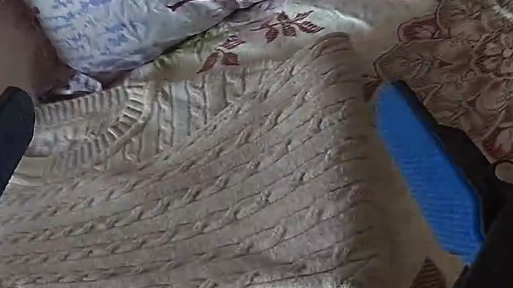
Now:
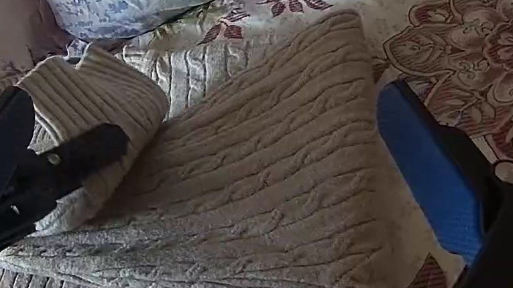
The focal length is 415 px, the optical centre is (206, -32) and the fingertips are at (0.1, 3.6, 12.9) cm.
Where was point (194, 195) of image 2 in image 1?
[200, 216]
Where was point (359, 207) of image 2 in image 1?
[357, 217]
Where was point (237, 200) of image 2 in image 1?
[241, 218]
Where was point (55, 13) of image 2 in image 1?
[57, 49]
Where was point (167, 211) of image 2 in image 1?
[176, 233]
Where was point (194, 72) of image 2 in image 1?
[195, 99]
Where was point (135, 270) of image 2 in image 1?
out of view
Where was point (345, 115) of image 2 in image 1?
[338, 134]
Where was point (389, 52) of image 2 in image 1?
[380, 70]
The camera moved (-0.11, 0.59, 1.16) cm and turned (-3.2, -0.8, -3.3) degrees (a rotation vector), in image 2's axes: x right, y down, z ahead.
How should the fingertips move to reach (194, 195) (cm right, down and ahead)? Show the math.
Same point in image 1: (200, 216)
Lens distortion: too large to triangulate
Depth: about 17.4 cm
Right of the camera: about -0.6 cm
Down from the camera: about 10.7 cm
Offset = (right, down, depth) - fingertips = (-0.6, 10.7, 17.4) - (0.1, 3.6, 12.9) = (-0.7, 7.1, 4.5) cm
Between the fingers? no
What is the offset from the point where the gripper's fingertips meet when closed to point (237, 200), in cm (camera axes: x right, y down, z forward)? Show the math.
Same point in image 1: (241, 218)
Lens distortion: too large to triangulate
Depth: about 16.2 cm
Right of the camera: about 1.3 cm
Down from the camera: about 10.2 cm
Offset = (right, down, depth) - fingertips = (1.3, 10.2, 16.2) - (0.1, 3.6, 12.9) = (1.2, 6.6, 3.3) cm
Between the fingers? no
